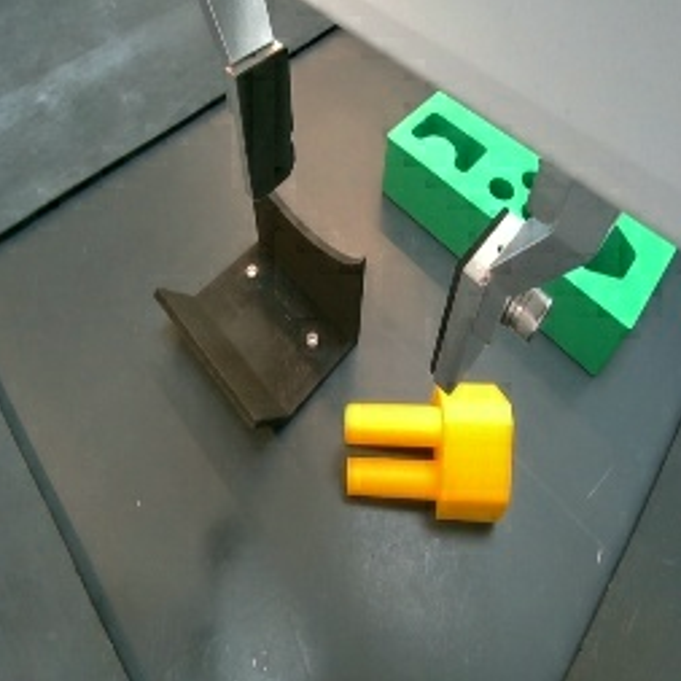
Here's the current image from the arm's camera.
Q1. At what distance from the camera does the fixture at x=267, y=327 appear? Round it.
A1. 0.34 metres

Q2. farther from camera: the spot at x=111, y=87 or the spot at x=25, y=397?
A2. The spot at x=111, y=87

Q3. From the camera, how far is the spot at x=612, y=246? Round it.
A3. 0.35 metres

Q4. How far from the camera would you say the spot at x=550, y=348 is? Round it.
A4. 0.35 metres

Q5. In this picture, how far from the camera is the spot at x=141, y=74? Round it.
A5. 0.43 metres

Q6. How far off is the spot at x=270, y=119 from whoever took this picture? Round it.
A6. 0.16 metres

